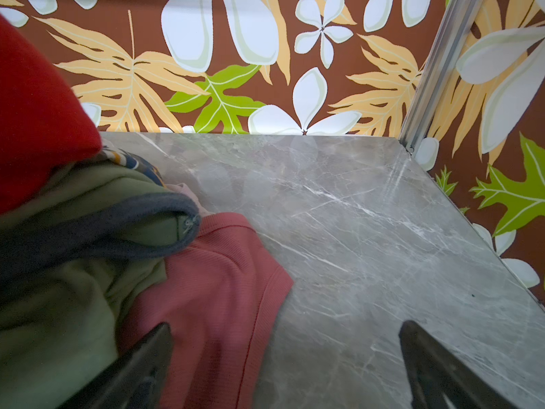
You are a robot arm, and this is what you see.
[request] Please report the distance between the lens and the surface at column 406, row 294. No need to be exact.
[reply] 0.21 m.
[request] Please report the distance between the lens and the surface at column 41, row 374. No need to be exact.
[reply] 0.08 m.
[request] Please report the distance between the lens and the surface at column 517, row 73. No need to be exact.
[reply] 0.27 m.
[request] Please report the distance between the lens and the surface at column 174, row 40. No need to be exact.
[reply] 0.38 m.
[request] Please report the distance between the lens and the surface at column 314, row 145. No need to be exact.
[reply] 0.42 m.
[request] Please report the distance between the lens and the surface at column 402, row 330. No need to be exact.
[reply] 0.09 m.
